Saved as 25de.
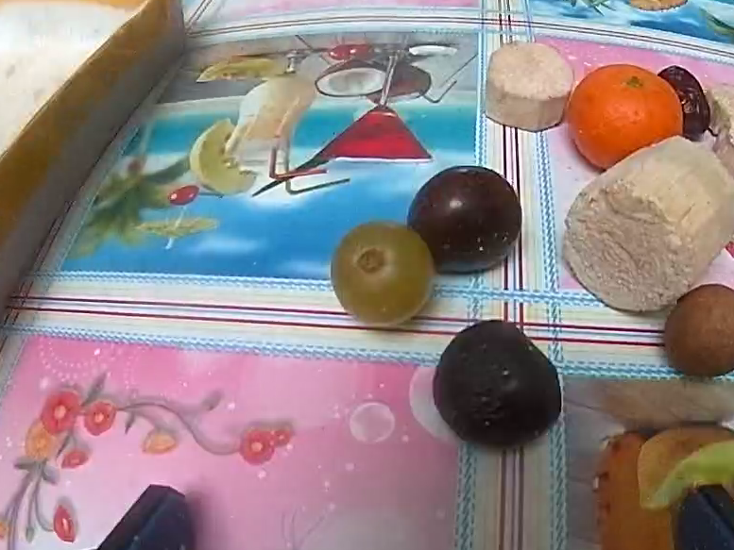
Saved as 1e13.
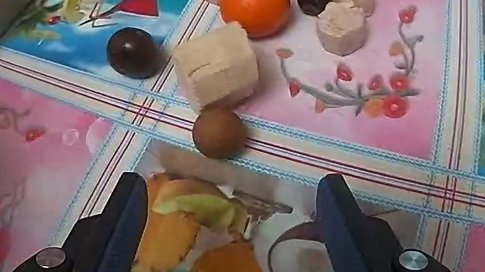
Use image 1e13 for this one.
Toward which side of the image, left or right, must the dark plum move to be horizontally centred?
Right
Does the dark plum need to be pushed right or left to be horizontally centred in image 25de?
Left
